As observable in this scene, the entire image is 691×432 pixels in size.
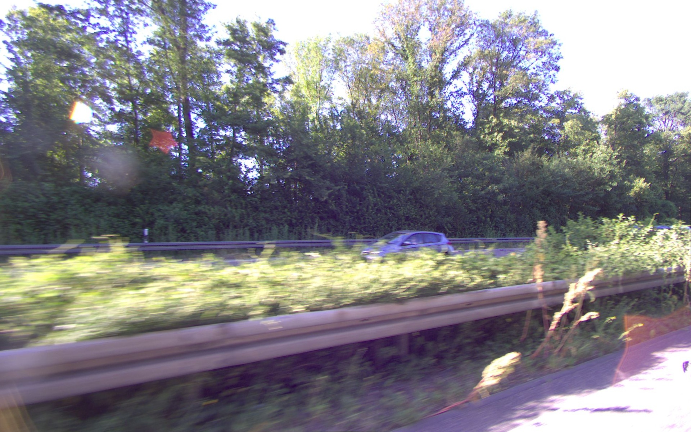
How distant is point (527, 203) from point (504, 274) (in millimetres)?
31730

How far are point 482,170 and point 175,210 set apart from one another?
81.6 feet

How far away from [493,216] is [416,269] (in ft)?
93.6

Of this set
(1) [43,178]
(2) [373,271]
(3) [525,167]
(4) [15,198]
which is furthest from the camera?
(3) [525,167]

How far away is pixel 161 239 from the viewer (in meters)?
16.1

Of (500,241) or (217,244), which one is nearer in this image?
(217,244)

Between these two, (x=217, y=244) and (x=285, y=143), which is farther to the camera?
(x=285, y=143)

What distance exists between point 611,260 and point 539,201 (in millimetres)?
31819

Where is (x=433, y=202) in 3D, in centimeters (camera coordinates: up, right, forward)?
(122, 661, 2746)

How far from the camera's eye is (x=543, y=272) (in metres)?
4.41

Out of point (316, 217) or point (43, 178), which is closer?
point (43, 178)

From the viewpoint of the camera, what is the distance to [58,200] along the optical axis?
1497 cm

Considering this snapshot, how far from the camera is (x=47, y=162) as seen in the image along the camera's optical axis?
16181 mm

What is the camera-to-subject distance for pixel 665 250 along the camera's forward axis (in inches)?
258

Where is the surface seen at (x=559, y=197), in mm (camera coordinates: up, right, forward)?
(1994, 20835, 34862)

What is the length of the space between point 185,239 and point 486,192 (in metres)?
22.7

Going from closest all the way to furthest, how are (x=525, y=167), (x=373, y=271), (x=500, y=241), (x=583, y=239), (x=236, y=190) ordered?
(x=373, y=271)
(x=583, y=239)
(x=236, y=190)
(x=500, y=241)
(x=525, y=167)

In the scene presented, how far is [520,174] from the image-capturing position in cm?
3517

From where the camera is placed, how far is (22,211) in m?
14.3

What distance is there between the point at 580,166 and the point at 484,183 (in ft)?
51.8

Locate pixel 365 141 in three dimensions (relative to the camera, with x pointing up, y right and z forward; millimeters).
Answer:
(4757, 1102, 22779)

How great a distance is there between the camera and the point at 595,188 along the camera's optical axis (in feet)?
116

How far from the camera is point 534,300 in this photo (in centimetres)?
434
